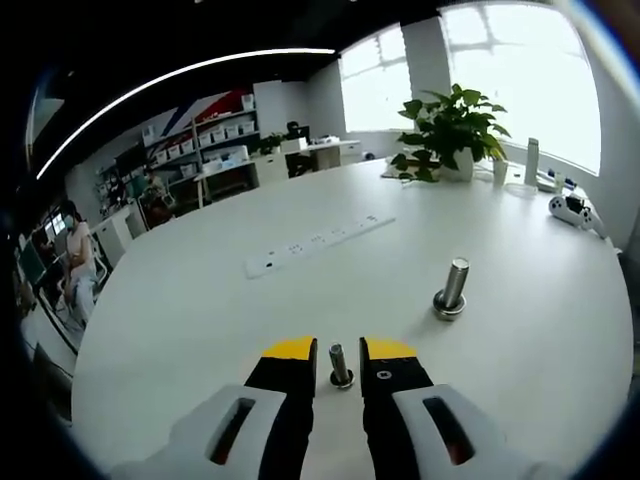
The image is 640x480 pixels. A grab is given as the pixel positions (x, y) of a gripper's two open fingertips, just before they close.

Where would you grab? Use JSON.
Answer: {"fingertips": [[436, 274], [473, 304]]}

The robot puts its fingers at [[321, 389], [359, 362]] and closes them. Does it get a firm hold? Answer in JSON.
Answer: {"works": true}

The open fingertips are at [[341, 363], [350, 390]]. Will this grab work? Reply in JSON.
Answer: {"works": false, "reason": "blocked"}

